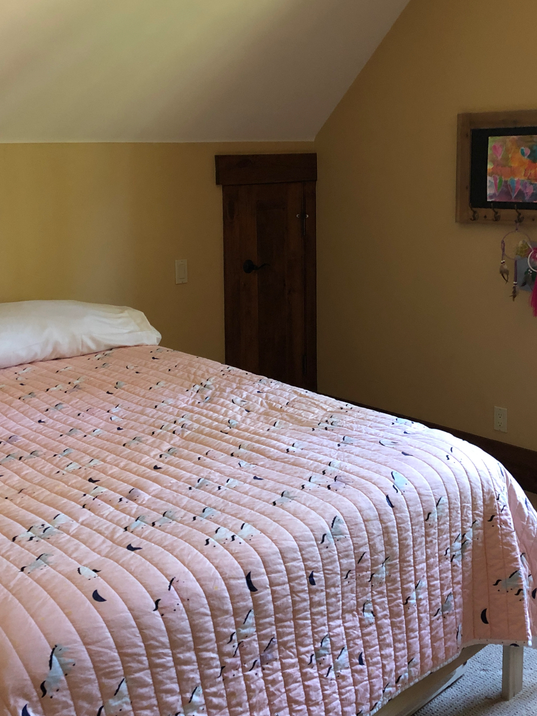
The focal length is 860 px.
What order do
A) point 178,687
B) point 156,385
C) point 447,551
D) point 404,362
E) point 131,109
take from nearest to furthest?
point 178,687, point 447,551, point 156,385, point 131,109, point 404,362

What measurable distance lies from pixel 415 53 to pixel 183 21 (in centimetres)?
114

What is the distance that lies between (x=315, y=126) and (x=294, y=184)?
0.99 feet

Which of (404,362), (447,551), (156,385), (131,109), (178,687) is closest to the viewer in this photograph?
(178,687)

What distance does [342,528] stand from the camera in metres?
1.83

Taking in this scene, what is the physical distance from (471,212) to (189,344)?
1388 mm

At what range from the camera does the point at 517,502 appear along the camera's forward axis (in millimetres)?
2188

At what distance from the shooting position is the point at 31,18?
2.65m

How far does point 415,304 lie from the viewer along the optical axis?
3873mm

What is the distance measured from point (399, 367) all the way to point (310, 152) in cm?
114

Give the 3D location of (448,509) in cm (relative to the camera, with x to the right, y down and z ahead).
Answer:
(42, 35, 202)

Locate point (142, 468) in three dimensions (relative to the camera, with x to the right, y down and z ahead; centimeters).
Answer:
(-30, 26, 210)

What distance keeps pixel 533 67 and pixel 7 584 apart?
270cm

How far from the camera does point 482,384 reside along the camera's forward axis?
12.0 feet

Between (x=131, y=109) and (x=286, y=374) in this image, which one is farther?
(x=286, y=374)

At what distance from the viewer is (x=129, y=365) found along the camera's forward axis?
119 inches

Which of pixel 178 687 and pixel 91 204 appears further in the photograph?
pixel 91 204

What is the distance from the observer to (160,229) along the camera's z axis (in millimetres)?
3725

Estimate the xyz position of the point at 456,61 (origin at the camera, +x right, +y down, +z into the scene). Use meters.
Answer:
(0.78, -1.24, 3.49)

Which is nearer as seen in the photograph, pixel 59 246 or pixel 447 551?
pixel 447 551

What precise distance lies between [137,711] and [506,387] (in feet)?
8.05

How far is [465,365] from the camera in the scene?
146 inches

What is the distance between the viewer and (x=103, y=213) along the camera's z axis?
3.54 metres
